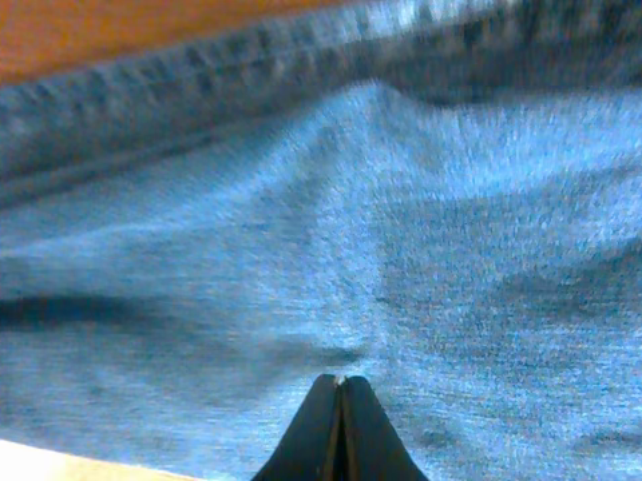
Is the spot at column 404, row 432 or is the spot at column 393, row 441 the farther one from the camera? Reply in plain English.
The spot at column 404, row 432 is the farther one.
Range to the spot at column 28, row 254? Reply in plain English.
230 mm or so.
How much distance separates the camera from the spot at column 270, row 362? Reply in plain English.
Approximately 206 mm.
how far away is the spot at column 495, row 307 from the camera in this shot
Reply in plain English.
180 mm.
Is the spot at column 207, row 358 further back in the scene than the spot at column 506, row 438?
yes
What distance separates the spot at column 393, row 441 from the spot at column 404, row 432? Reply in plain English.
The distance is about 143 mm.
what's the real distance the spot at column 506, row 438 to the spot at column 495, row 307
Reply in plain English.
roughly 56 mm
